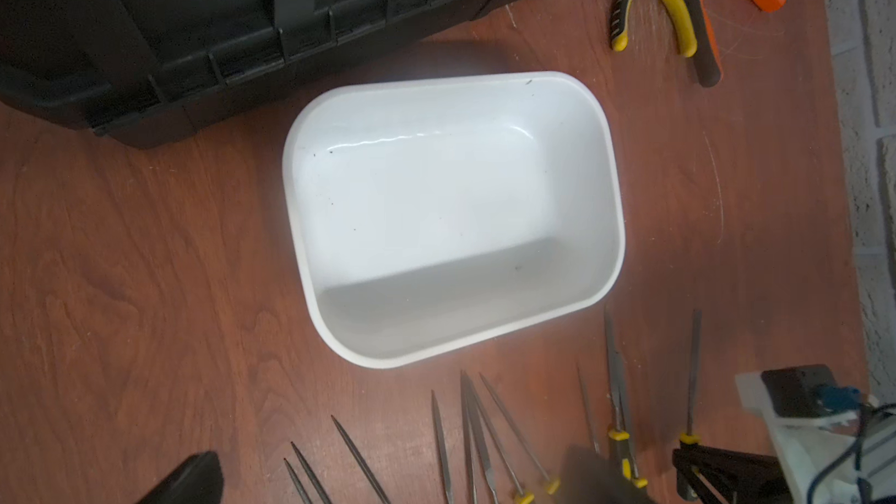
Along the line the hand is pointing, how far ahead of the fingertips does the empty white storage box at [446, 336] lie? Use a full sentence. -> Projected onto the approach axis, the distance from the fingertips to the empty white storage box comes to 13.8cm.
Estimate how far the empty white storage box sits to the left or right of the gripper tips. Use a full sentence. -> To be in line with the empty white storage box, the fingertips should slide 3.5cm right.
